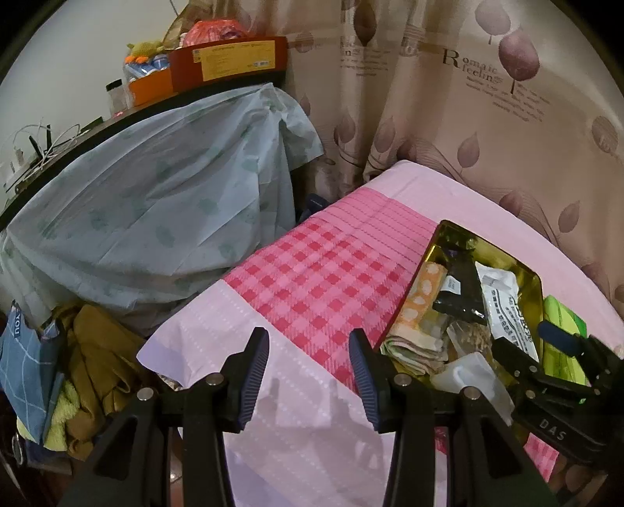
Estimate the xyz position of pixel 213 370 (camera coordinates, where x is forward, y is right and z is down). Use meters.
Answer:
(0.199, -0.089, 0.097)

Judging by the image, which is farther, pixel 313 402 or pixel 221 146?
pixel 221 146

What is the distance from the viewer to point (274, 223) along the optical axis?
0.833 m

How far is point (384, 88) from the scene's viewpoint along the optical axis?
0.424 meters

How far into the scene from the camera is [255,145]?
60.9cm

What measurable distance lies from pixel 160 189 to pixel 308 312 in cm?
52.0

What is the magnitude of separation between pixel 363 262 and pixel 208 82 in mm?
582

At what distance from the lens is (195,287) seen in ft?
2.269

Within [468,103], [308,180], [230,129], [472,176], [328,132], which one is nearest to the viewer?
[468,103]

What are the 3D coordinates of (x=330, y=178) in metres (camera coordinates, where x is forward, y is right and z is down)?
(0.752, 0.076, -0.292)

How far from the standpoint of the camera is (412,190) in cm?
41.2

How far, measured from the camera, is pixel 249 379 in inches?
3.17

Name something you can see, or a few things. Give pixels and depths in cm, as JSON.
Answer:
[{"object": "tray", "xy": [436, 238], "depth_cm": 26.0}, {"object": "patterned curtain", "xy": [468, 116], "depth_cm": 35.1}, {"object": "pink checked cloth", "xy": [312, 273], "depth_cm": 27.6}, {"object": "pale blue sheet", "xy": [155, 203], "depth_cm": 51.4}, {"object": "folded orange-and-green cloth", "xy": [417, 312], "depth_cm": 20.2}]

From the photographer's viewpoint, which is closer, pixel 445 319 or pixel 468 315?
pixel 468 315

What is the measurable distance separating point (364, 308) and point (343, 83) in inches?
19.24

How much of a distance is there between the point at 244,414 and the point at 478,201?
55.2 cm

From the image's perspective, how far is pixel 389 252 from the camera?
0.301 meters

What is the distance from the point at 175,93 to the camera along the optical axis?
0.415 meters
